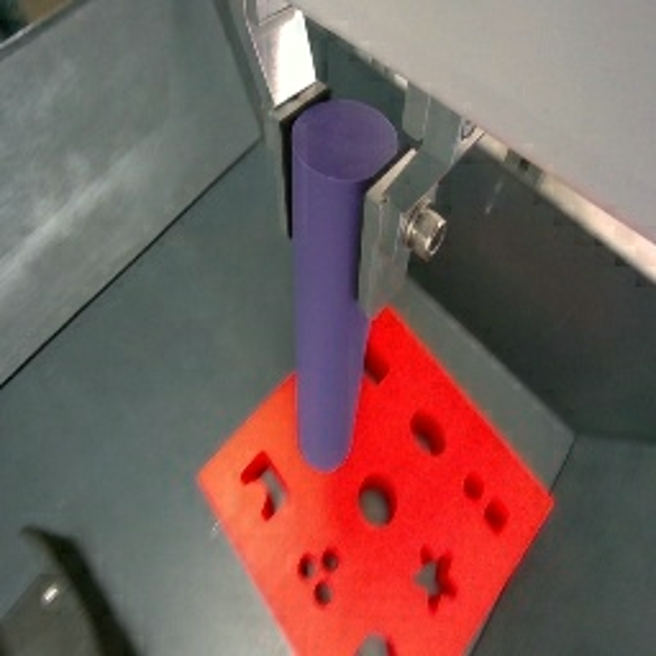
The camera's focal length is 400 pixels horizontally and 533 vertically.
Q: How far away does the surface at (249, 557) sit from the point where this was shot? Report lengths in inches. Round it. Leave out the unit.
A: 13
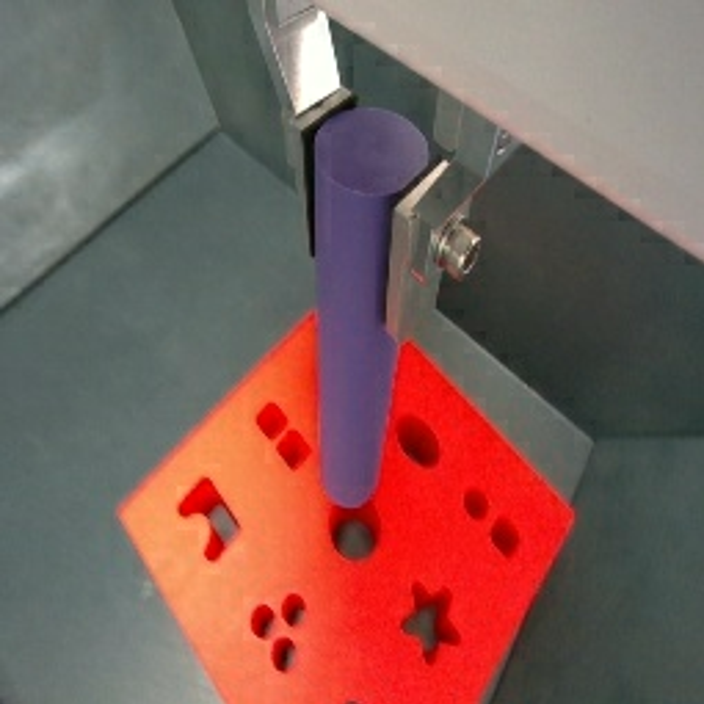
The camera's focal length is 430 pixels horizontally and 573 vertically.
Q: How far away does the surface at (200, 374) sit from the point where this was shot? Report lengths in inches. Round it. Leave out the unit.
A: 16
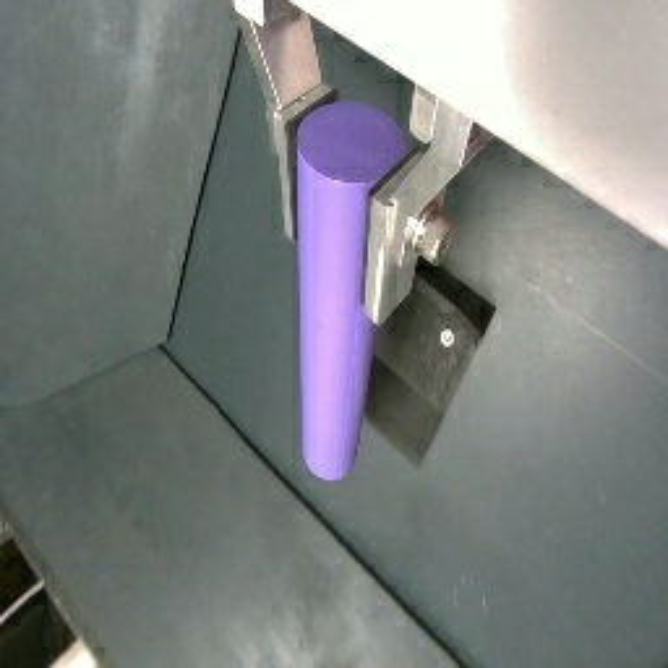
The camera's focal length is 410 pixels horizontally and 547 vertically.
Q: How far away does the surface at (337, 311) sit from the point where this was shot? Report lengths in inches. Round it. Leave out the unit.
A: 6
